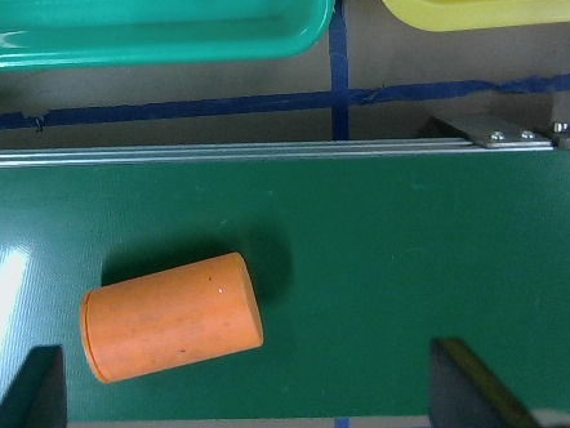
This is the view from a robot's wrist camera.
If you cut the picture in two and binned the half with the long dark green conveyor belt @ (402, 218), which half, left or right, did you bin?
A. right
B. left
A. right
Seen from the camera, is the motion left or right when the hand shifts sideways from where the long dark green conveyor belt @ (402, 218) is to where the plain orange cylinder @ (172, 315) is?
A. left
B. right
A. left
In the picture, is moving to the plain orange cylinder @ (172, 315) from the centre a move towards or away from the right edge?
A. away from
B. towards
A. away from
